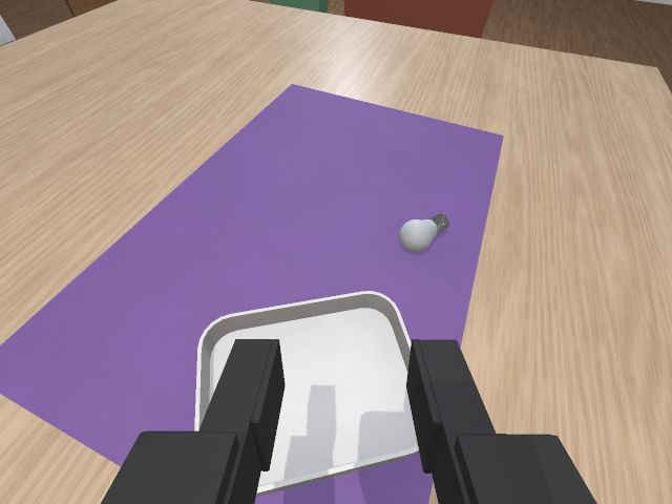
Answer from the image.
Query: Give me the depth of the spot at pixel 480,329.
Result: The depth is 27.7 centimeters.
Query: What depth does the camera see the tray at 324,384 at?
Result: About 24.0 centimeters.
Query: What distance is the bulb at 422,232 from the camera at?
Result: Roughly 29.9 centimeters from the viewpoint.
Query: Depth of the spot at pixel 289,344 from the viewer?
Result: 25.7 centimeters or so.
